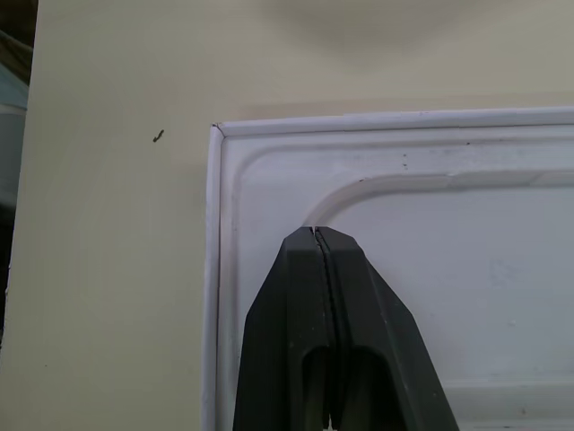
distance camera the spot at 559,143
(in centimeters) Number only. 10.5
The spot at 276,293 to the spot at 485,224, how far in centimeters? Number only. 7.2
How far does the spot at 239,259 lie from the point of view of this shot in centimeters? Number only. 10.1
I want to know how far the spot at 239,259 is from the spot at 552,162. (in centimeters) Number only. 9.6
please estimate depth for the spot at 485,224
(in centimeters) Number only. 10.4
